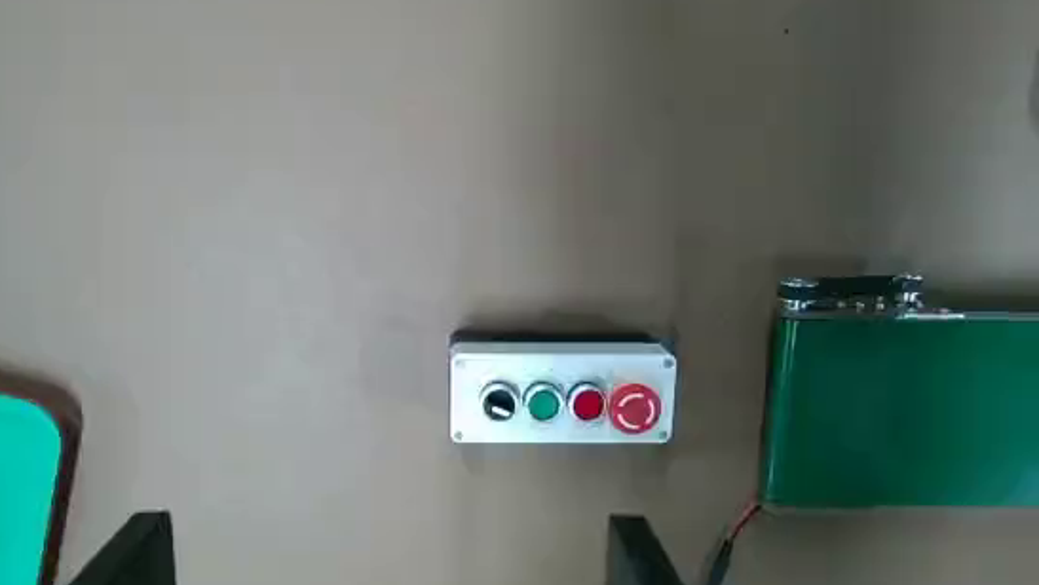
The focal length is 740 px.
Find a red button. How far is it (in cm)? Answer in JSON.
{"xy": [635, 409], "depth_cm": 54.3}
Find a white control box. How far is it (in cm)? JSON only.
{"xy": [521, 392], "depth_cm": 55.6}
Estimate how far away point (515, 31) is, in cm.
57.2
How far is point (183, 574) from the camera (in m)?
0.667
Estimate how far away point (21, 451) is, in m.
0.634
